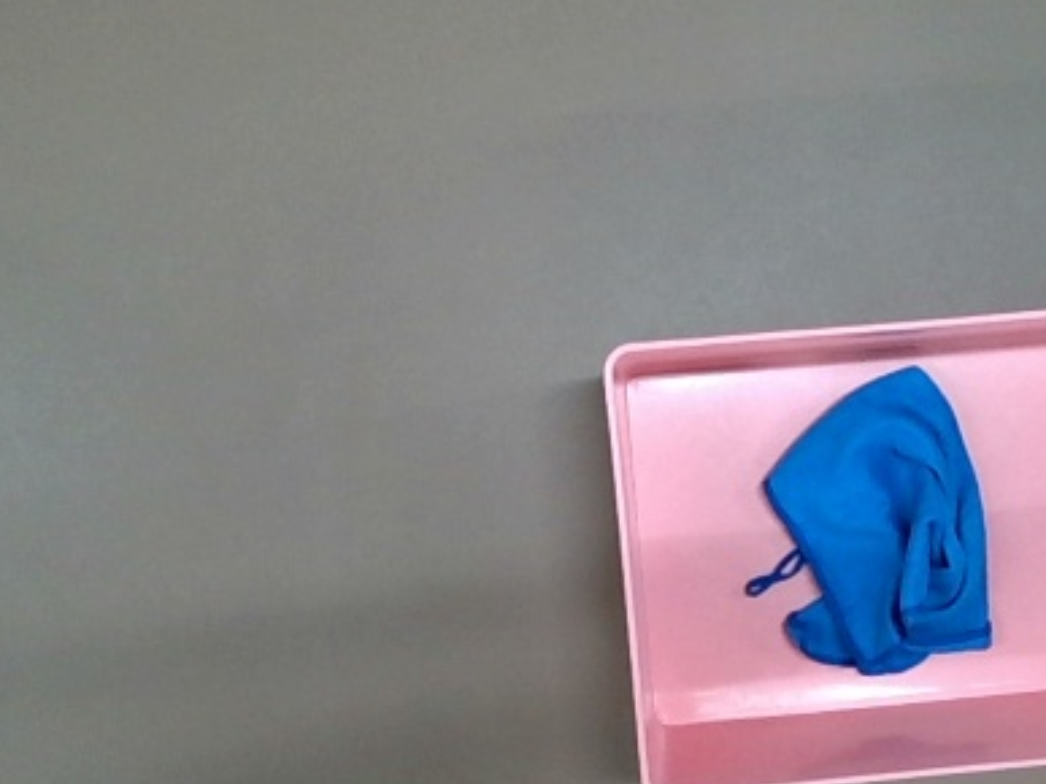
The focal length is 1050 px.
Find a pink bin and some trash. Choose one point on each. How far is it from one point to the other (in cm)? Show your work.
Pink bin: at (909, 758), depth ≈ 58.7 cm
Trash: at (882, 550), depth ≈ 61.9 cm
Gap across the image ≈ 11.7 cm
Depth gap = 61.9 − 58.7 = 3.2 cm
Distance = √(gap across the image² + depth gap²) = √(11.7² + 3.2²) = 12.1 cm
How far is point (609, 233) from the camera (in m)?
0.617
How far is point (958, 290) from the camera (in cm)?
62.6
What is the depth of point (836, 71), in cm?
60.9
